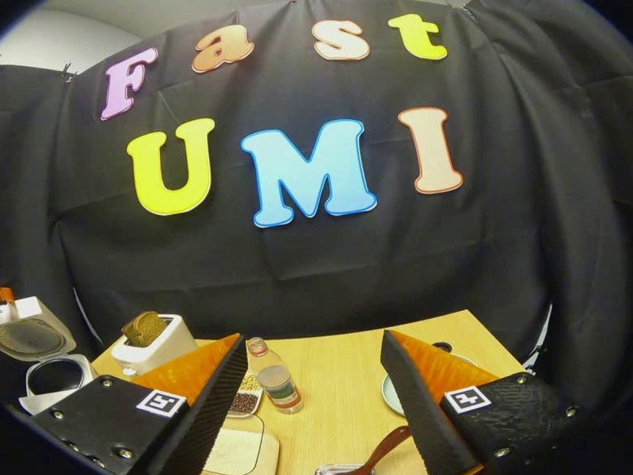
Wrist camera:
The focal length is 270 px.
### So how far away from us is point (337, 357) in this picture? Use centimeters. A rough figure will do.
58 cm.

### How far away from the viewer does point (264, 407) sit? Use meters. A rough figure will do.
0.44 m.

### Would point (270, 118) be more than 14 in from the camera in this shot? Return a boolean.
True

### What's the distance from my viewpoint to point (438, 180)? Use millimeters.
718 mm.

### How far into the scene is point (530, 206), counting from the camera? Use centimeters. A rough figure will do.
68 cm.

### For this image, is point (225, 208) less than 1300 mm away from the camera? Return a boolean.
True

